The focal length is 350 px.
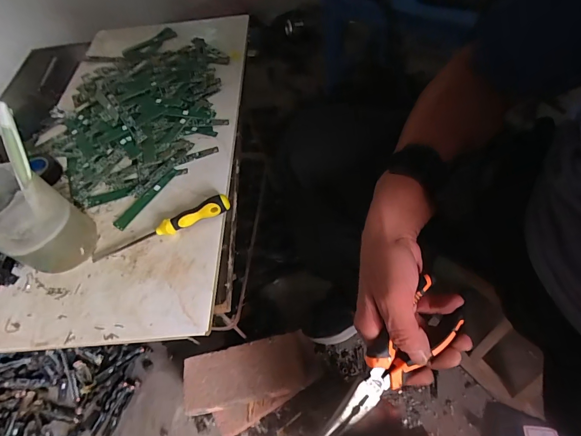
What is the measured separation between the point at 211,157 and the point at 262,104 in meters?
0.617

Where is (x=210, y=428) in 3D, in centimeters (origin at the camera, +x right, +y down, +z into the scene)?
(-14.9, 40.5, 68.6)

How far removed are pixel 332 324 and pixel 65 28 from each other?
109.5cm

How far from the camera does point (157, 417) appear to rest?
726 mm

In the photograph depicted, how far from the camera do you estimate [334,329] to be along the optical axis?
2.299 feet

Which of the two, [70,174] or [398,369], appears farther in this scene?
[70,174]

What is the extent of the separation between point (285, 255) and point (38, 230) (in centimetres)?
51.4

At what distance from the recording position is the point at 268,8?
1183 mm

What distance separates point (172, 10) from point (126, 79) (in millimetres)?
913

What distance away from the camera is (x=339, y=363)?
71.6cm

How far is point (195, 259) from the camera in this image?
39.7cm

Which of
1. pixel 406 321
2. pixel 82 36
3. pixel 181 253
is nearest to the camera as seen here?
pixel 406 321

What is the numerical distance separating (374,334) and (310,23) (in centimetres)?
103.8

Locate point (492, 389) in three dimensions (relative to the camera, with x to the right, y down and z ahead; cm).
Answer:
(38.2, 32.5, 61.6)

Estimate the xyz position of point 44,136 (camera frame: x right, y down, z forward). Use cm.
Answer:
(-35.3, -11.8, 54.6)

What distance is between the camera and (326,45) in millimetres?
1064

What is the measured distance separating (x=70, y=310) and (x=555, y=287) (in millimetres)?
491

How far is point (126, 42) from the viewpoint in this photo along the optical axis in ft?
2.168

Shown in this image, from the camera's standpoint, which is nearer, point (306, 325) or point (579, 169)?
point (579, 169)

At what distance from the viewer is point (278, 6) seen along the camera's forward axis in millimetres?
1191

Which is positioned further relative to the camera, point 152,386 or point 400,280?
point 152,386

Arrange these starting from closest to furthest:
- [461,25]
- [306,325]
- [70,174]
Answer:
[70,174] < [461,25] < [306,325]

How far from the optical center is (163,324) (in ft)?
1.175
